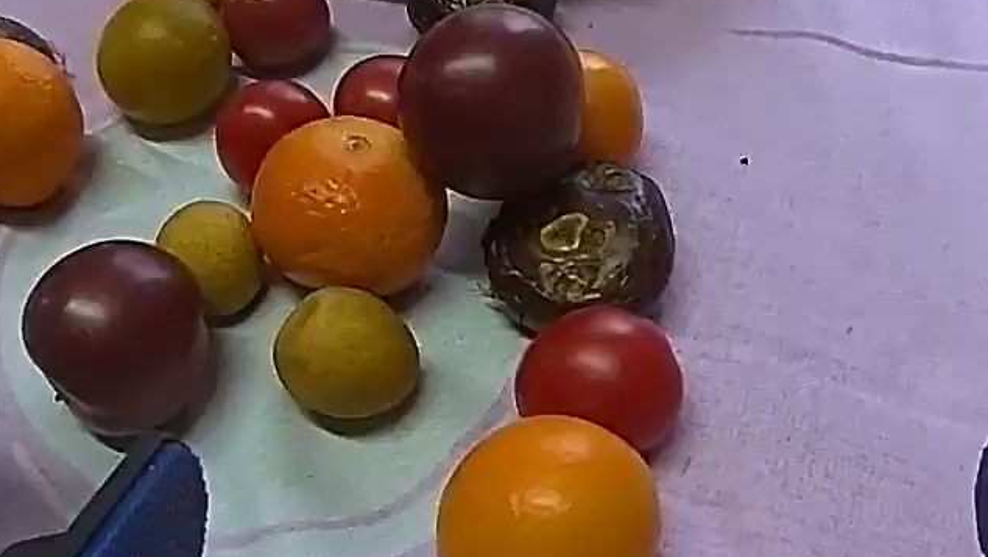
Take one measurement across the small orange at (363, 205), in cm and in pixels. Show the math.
Physical span ≈ 4.3 cm
Edges: (251, 191), (444, 216)
Span in the image = √((444 - 251)² + (216 - 191)²) = 195 px
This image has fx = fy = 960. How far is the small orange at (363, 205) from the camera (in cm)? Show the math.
Distance = focal length × physical span / span in the image = 960 × 4.3 / 195 = 21.2 cm
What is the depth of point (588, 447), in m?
0.15
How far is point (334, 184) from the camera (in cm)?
19.5
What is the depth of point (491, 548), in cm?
14.1
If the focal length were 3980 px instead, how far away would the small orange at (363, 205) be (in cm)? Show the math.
Distance = focal length × physical span / span in the image = 3980 × 4.3 / 195 = 87.8 cm
